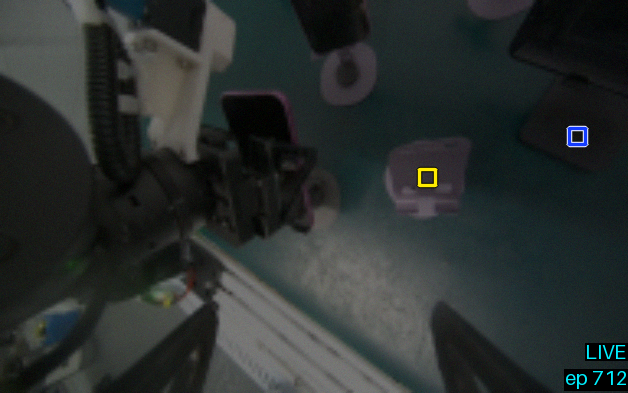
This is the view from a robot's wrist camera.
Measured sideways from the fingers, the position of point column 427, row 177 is 91 mm right.
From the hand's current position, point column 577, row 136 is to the right.
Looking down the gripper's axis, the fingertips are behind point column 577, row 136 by 141 mm.
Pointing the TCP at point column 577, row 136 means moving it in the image up.
